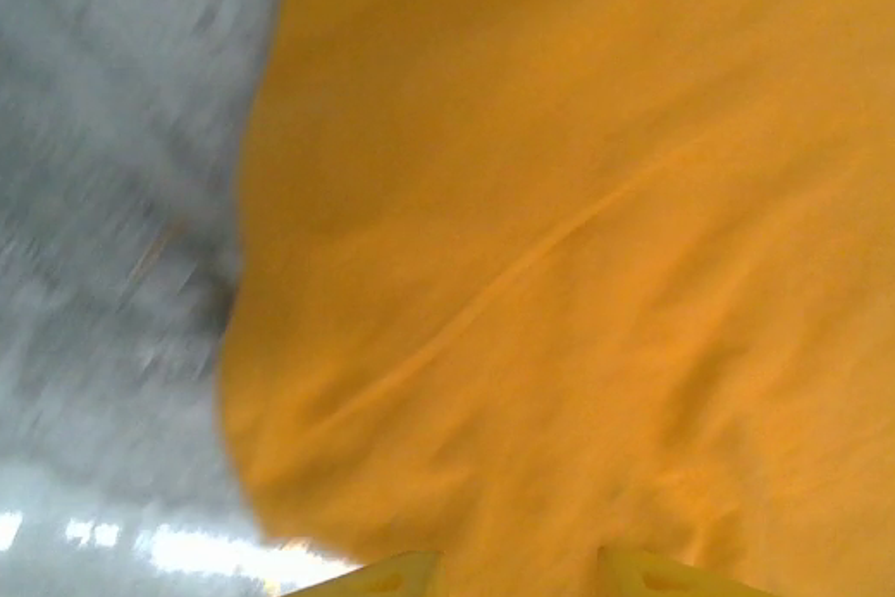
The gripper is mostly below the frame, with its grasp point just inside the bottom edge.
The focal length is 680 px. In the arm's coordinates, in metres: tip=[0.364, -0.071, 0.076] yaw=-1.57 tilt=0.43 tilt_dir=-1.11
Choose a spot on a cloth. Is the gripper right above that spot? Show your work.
Cloth: at (648, 219)
Spot straight below the gripper: (412, 424)
Offset right in the image ≈ 0.056 m
Offset up in the image ≈ 0.043 m
Image right, in the arm's axes = (cos(yaw), sin(yaw)) = (cos(-1.57), sin(-1.57)) = (0.001, -1.000)
Image up, in the arm's axes = (-sin(yaw), cos(yaw)) = (1.000, 0.001)
Move = offset right · image right + offset up · image up = 0.056 · (0.001, -1.000) + 0.043 · (1.000, 0.001) = (0.043, -0.056) m
Goal = tip + move = (0.364, -0.071) + (0.043, -0.056) = (0.407, -0.127) m
Length of the move = √(0.043² + (-0.056)²) = 0.071 m
Lined up (within 0.02 m)? 0.071 ≥ 0.02, so no
